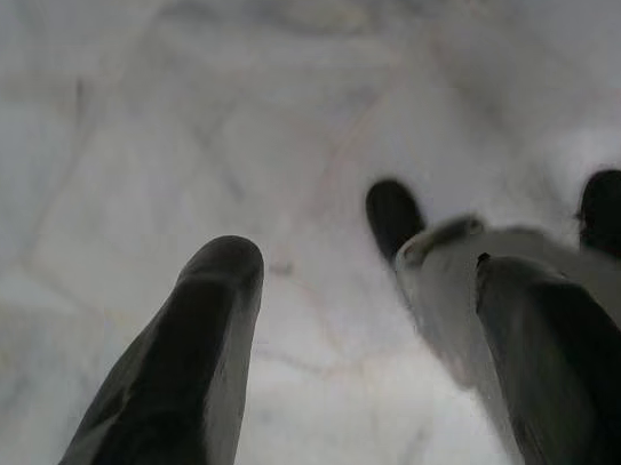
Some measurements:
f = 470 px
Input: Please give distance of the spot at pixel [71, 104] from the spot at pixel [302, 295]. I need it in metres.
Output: 0.425 metres.
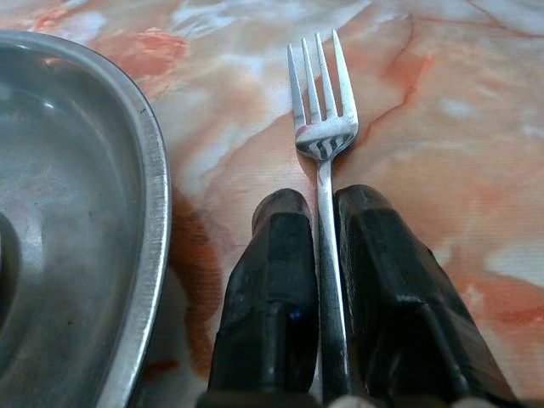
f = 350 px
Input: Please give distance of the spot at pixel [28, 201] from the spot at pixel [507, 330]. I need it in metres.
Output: 0.149 metres.
